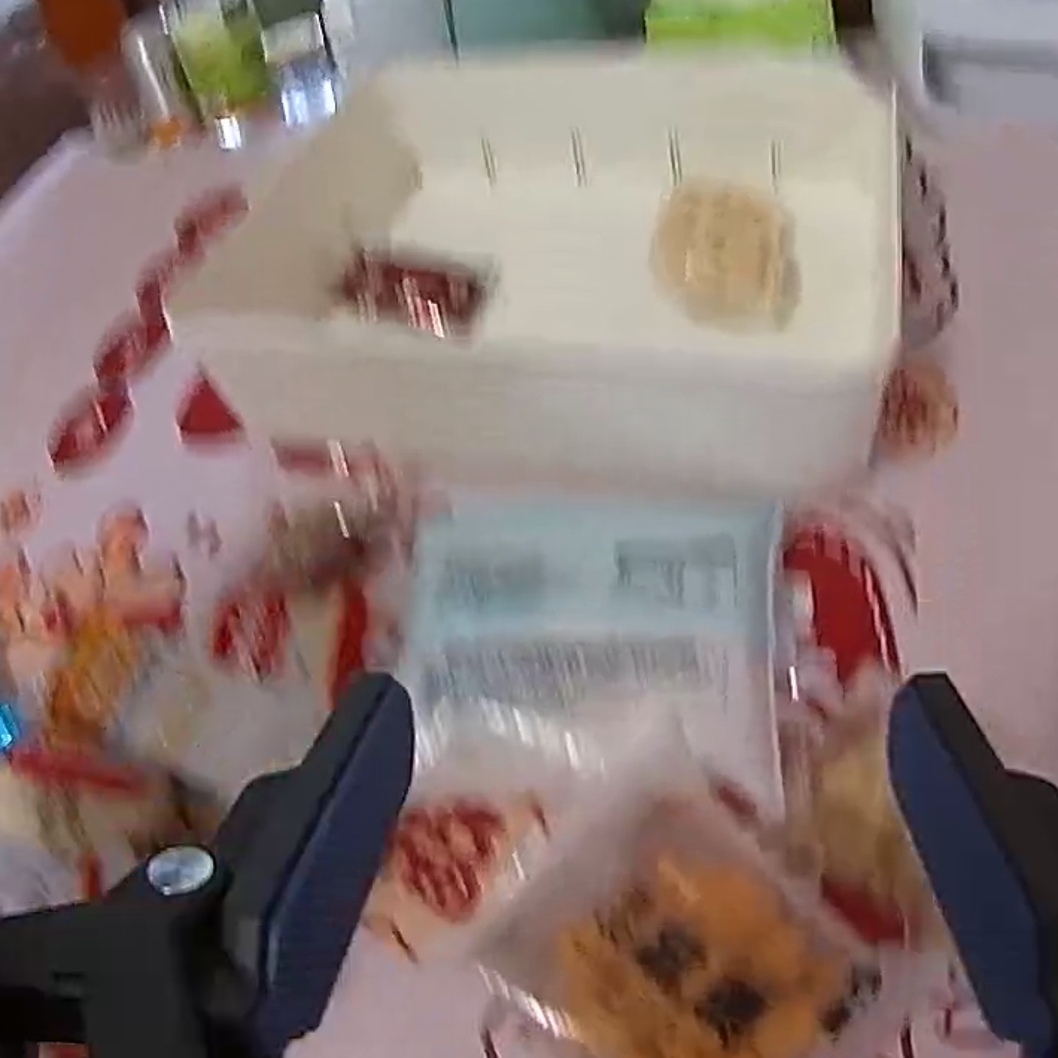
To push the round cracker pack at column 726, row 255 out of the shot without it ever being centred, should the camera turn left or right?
left
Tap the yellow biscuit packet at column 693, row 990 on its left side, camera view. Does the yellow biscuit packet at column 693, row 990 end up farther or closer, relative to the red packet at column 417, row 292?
farther
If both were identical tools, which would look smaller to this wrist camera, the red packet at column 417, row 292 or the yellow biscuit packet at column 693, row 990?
the red packet
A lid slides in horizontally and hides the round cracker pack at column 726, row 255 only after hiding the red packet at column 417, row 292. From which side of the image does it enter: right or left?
left
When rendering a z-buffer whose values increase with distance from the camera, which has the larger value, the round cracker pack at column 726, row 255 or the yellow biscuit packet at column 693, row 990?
the round cracker pack
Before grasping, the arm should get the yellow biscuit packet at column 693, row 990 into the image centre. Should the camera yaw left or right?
right
